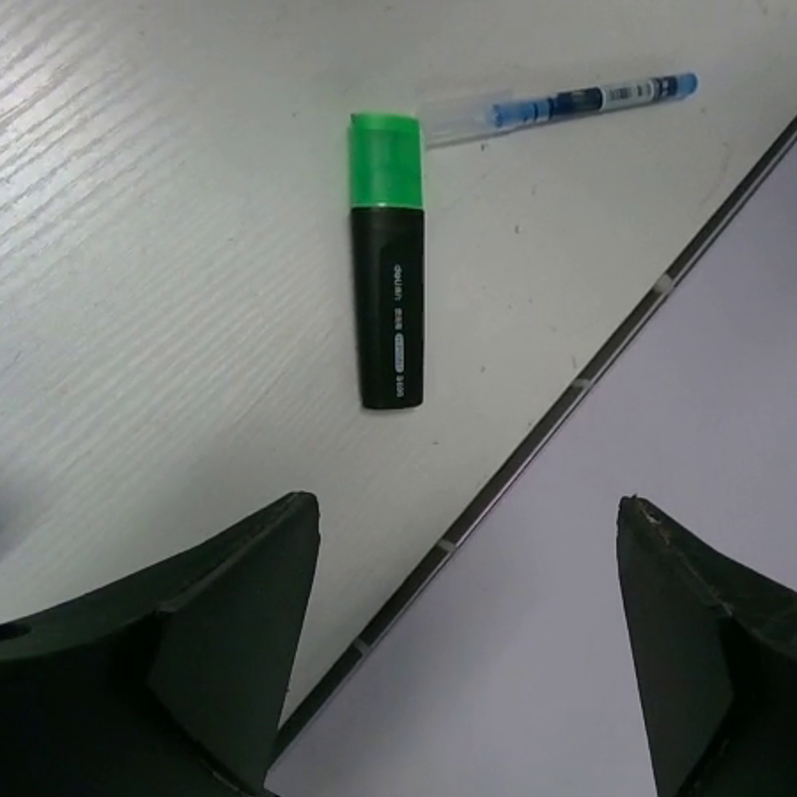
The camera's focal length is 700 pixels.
Estimate the green-capped highlighter's real width, not how big it looks in the image. [centimeters] Format: JSON
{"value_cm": 2.4}

How long is the green-capped highlighter from one end to the other (centimeters)? Format: JSON
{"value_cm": 10.3}

Say the depth of the green-capped highlighter. [centimeters] Format: JSON
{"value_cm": 24.4}

